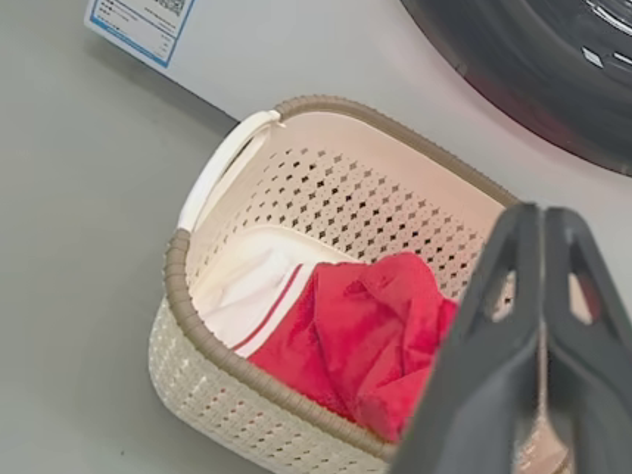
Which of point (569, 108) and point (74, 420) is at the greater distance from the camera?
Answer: Point (74, 420).
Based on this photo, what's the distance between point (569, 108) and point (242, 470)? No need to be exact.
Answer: 0.31 meters.
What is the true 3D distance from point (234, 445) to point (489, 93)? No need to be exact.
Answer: 0.24 meters.
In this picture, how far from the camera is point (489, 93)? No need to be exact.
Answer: 0.45 meters.
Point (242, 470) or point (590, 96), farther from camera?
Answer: Point (242, 470).
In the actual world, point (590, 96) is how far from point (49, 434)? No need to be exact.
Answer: 0.37 meters.
